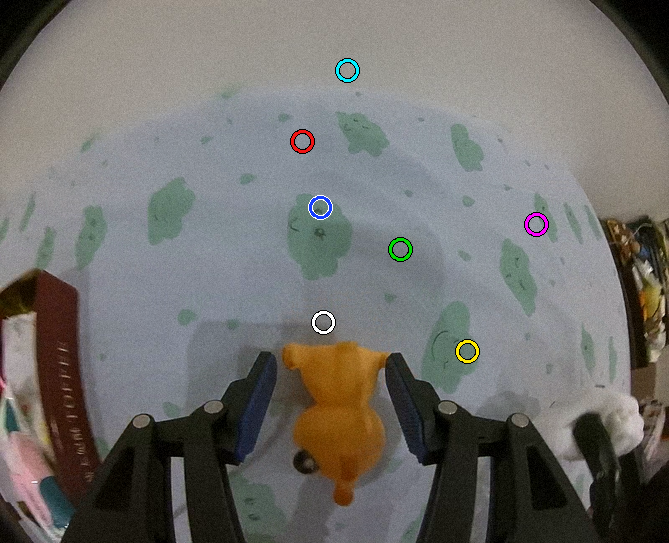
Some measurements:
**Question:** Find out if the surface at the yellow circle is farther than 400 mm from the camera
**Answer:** no

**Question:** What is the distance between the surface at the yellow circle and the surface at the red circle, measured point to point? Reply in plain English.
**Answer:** The distance is about 220 mm.

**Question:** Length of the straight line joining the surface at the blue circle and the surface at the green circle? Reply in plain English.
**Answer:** About 67 mm, straight-line.

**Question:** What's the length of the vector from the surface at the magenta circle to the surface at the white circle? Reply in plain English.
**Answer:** Estimated: 250 mm.

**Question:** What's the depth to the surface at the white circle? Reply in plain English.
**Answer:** It's roughly 160 mm from the lens.

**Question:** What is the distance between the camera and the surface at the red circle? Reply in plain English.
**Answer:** 202 mm from the camera.

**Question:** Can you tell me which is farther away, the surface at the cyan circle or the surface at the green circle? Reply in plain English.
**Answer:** Looks like the surface at the cyan circle.

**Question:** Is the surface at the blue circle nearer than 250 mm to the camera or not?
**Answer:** yes

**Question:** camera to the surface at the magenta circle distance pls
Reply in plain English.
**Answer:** Around 205 mm.

